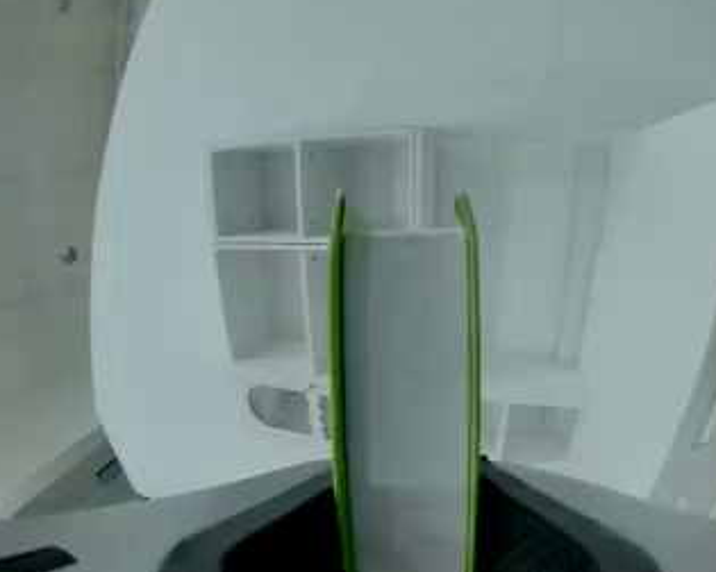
range to the spot at x=658, y=466 = 16.4 inches
range to the spot at x=710, y=66 = 22.3 inches
range to the spot at x=564, y=94 = 30.4 inches
range to the spot at x=389, y=332 = 3.4 inches
range to the spot at x=401, y=477 = 3.4 inches
range to the spot at x=603, y=119 = 29.5 inches
true distance the spot at x=710, y=66 to the spot at x=658, y=466 = 43.2 inches
